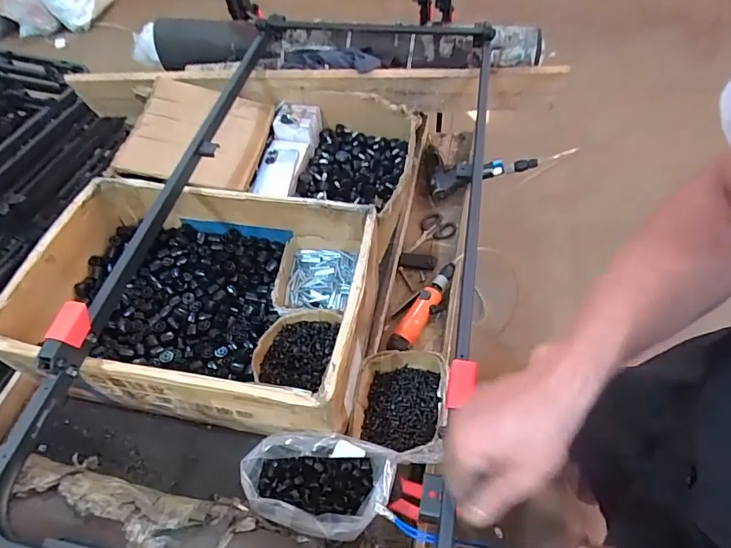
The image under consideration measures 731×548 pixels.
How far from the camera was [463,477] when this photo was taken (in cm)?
41.2

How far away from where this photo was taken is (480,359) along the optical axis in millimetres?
1596

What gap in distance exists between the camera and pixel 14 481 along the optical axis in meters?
0.51

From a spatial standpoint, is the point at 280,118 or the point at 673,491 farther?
the point at 280,118

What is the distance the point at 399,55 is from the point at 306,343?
68.5cm

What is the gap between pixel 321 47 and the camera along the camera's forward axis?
107.0 centimetres

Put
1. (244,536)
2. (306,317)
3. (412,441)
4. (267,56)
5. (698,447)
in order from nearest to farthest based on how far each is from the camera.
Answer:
(698,447)
(244,536)
(412,441)
(306,317)
(267,56)

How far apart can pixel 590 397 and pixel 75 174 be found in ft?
6.68

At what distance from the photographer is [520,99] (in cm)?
102.3

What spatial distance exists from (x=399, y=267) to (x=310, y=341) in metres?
0.28

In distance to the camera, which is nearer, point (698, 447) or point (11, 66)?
point (698, 447)

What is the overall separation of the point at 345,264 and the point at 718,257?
1.810ft

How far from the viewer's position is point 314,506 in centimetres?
63.8

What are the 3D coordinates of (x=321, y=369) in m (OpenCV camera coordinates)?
(-0.068, 0.148, 0.730)

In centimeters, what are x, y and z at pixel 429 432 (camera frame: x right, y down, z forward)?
(9.2, 22.8, 68.7)

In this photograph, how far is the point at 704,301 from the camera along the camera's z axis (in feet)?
1.34

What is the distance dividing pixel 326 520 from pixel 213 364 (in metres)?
0.32

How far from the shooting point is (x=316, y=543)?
56.8cm

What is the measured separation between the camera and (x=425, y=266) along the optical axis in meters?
0.96

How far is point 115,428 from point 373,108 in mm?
770

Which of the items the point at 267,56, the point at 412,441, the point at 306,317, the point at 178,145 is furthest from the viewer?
the point at 267,56

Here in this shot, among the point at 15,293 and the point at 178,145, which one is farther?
the point at 178,145

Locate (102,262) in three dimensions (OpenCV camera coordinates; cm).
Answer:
(-47.3, -2.0, 83.9)
